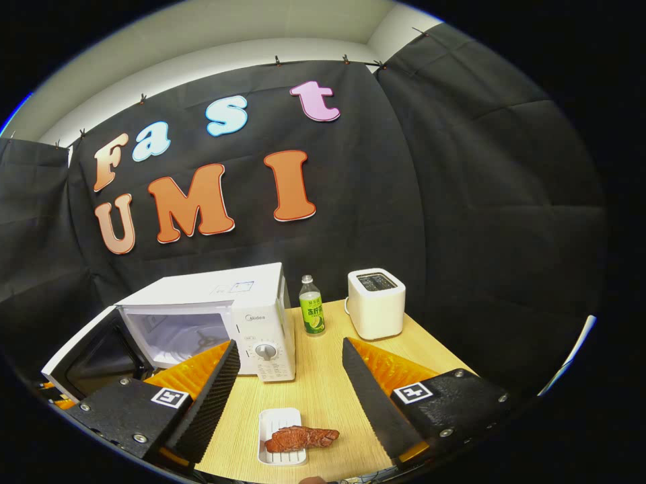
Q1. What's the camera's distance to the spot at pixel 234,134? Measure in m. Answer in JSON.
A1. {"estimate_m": 0.760}

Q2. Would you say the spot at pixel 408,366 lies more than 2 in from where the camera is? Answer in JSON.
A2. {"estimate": true}

